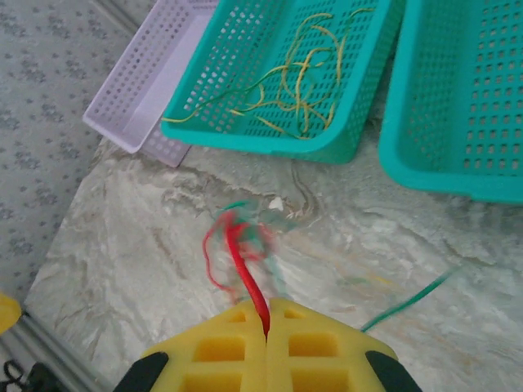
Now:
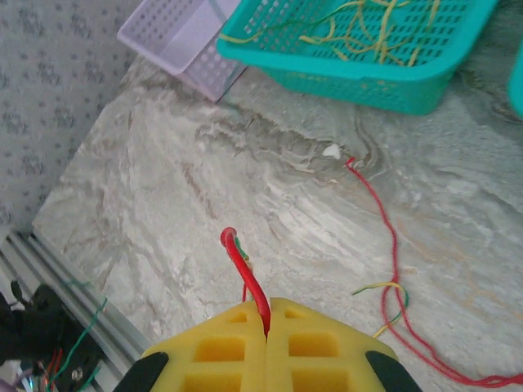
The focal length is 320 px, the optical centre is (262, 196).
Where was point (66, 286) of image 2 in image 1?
[61, 362]
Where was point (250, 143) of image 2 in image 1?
[208, 203]
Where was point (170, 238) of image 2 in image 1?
[147, 302]
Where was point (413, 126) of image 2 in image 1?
[339, 174]
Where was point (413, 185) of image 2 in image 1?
[345, 228]
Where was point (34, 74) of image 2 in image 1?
[13, 164]
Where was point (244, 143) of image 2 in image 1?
[203, 204]
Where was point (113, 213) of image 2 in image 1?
[96, 283]
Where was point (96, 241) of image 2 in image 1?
[83, 313]
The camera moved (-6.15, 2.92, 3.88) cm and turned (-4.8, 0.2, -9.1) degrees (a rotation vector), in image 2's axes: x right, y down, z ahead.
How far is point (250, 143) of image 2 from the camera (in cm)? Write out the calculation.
Same point in image 1: (208, 203)
Lens distortion: small
Corrected for the turn = (208, 203) rotated by (4.8, -0.2, 9.1) degrees = (208, 168)
Shift in x = 208 - 250 = -42 px
Pixels from centre = 208 - 262 = -54 px
Depth = (focal length · move right - pixels from centre · move ahead) / shift = (320 · (-6.15) - (-54) · 3.88) / (-42) = (-1968 - (-209.52)) / (-42) = -1758.48 / (-42) = 41.9 cm
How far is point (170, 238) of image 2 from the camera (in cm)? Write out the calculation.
Same point in image 1: (147, 302)
Lens distortion: small
Corrected for the turn = (147, 302) rotated by (4.8, -0.2, 9.1) degrees = (135, 254)
Shift in x = 135 - 170 = -35 px
Pixels from centre = 135 - 262 = -127 px
Depth = (focal length · move right - pixels from centre · move ahead) / shift = (320 · (-6.15) - (-127) · 3.88) / (-35) = (-1968 - (-492.76)) / (-35) = -1475.24 / (-35) = 42.1 cm
